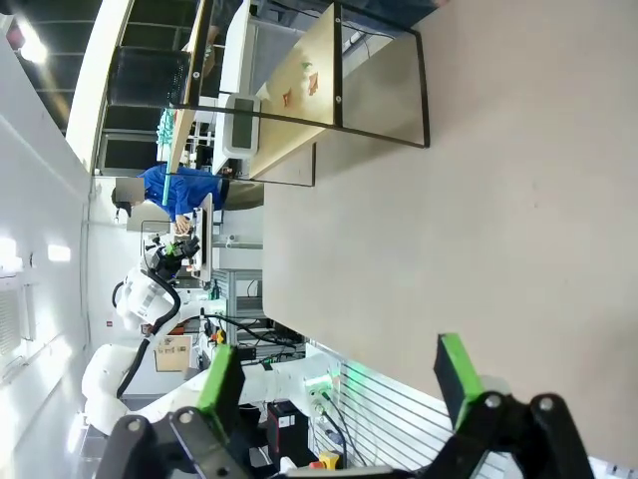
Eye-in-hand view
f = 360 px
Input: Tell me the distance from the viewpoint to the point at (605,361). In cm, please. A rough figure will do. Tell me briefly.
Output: 25 cm or so.
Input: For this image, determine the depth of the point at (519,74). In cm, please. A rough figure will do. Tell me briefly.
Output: It's about 34 cm away.
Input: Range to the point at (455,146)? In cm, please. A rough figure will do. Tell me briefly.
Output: Looks like 45 cm.
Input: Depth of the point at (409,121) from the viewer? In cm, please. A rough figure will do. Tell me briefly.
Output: Looks like 54 cm.
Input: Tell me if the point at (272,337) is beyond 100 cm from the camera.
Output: yes
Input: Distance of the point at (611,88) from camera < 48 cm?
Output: yes
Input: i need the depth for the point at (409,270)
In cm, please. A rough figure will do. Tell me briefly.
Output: Roughly 54 cm.
